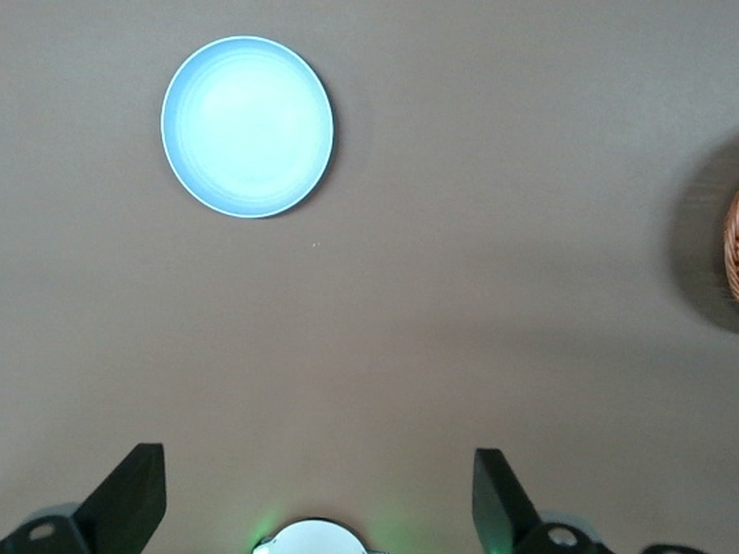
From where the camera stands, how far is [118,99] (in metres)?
0.612

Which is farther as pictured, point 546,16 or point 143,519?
point 546,16

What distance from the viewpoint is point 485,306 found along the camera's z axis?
64.9 centimetres

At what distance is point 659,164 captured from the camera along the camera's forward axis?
599 millimetres

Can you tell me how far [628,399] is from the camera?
0.668 m

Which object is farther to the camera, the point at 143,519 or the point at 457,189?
the point at 457,189

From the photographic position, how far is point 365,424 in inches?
27.40

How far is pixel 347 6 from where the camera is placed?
0.576 meters

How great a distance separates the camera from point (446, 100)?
0.595 m

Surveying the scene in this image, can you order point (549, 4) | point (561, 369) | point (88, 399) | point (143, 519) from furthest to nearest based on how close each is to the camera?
1. point (88, 399)
2. point (561, 369)
3. point (549, 4)
4. point (143, 519)

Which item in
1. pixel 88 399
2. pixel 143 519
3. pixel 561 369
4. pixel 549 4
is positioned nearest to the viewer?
pixel 143 519

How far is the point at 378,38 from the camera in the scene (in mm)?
583

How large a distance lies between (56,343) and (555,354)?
65.9cm

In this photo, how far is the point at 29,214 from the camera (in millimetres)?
651

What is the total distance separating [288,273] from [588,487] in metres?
0.486

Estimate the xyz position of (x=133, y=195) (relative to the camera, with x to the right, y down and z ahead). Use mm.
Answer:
(-293, -101, 638)

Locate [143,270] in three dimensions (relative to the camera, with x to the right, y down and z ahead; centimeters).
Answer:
(-29.0, -0.8, 66.1)

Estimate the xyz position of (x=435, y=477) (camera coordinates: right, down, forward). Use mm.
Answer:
(89, 272, 709)

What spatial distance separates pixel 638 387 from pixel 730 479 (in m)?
0.180

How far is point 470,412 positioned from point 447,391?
0.140ft

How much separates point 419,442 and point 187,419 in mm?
318

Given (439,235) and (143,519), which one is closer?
(143,519)

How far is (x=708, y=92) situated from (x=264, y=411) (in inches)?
25.58
